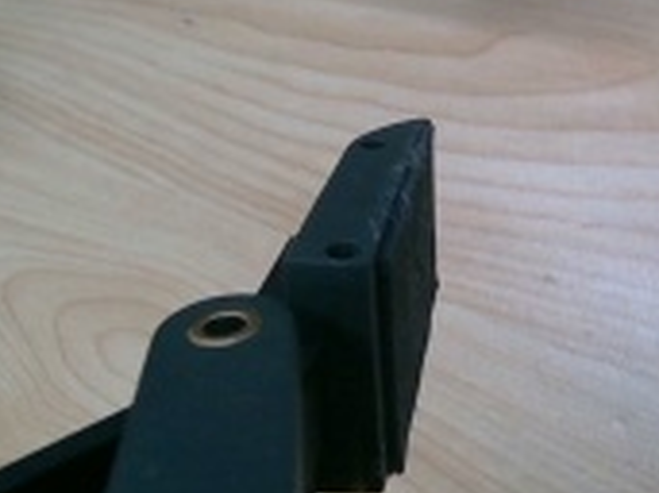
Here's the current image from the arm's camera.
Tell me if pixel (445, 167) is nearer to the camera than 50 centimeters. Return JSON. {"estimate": true}
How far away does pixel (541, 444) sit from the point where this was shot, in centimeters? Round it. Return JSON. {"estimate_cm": 16}
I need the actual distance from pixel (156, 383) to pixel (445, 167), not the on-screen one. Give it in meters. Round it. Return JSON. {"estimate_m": 0.16}
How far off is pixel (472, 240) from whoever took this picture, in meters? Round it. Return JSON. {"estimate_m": 0.20}
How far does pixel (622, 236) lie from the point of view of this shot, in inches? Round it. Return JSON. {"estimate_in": 7}
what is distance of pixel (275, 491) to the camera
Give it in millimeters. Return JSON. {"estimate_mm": 57}
